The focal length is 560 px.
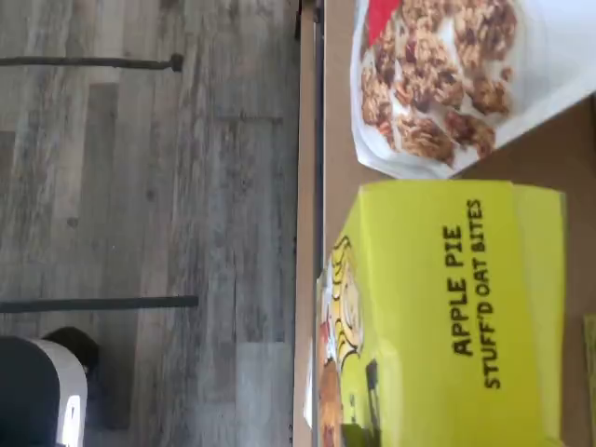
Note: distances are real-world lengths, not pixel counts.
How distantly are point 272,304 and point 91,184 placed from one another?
0.399 meters

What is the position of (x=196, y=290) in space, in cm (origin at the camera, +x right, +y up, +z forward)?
(-19.3, -10.0, 99.5)

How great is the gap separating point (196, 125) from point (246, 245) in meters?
0.254

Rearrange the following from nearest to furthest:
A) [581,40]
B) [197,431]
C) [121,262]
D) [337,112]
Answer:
[581,40]
[337,112]
[197,431]
[121,262]

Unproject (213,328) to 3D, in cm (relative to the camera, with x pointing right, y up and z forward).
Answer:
(-16.1, -16.5, 98.0)

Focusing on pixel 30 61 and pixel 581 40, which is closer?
pixel 581 40

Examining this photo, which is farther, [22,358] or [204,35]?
[204,35]

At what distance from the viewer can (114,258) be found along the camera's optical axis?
1003mm

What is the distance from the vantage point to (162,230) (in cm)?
101.9

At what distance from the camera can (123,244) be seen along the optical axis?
3.313 feet

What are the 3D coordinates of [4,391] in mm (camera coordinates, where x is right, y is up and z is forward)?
(-332, -173, 620)

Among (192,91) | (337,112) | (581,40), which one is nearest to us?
(581,40)

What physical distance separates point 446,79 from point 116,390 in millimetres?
889

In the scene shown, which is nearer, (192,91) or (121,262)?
(121,262)

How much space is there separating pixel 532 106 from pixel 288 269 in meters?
0.844

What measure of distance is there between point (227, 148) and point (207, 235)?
17.2 centimetres

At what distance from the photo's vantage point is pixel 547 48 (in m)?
0.163

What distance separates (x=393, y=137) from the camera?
0.255 m

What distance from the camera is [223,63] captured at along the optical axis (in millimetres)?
1104

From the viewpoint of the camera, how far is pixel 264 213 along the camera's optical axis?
1.035 m

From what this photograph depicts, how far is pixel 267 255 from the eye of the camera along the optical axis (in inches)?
39.99

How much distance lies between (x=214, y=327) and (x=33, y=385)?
38.2cm

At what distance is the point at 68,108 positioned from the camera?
1071mm
